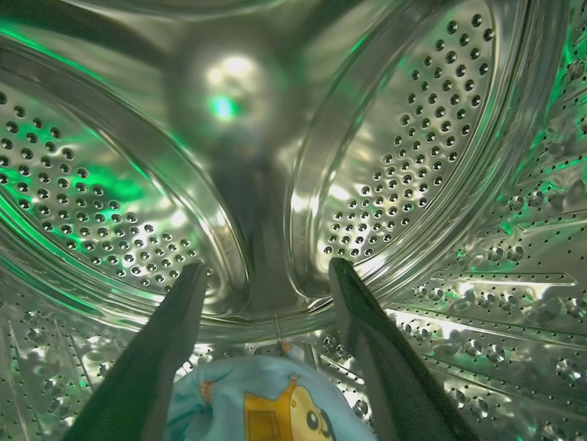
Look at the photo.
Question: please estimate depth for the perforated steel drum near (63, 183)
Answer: about 10.7 in

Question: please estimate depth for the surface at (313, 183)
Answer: about 11.8 in

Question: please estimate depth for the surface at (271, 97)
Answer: about 9.8 in

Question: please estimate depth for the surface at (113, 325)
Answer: about 12.6 in

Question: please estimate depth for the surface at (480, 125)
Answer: about 11.7 in

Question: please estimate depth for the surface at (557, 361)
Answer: about 8.8 in

